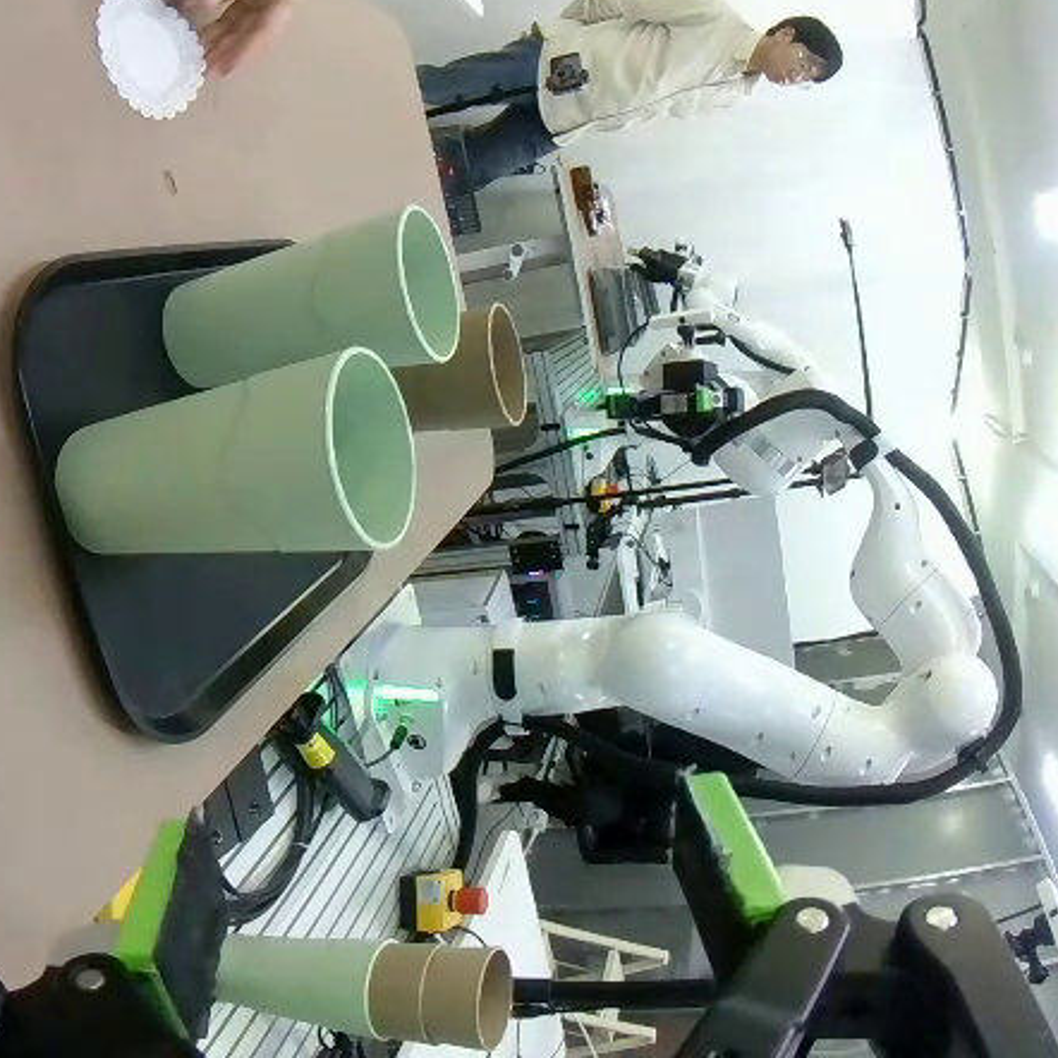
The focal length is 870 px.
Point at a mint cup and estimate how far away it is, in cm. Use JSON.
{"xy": [372, 286], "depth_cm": 42.5}
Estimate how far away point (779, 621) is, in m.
2.321
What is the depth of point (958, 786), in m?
3.377
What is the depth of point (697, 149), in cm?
291.3
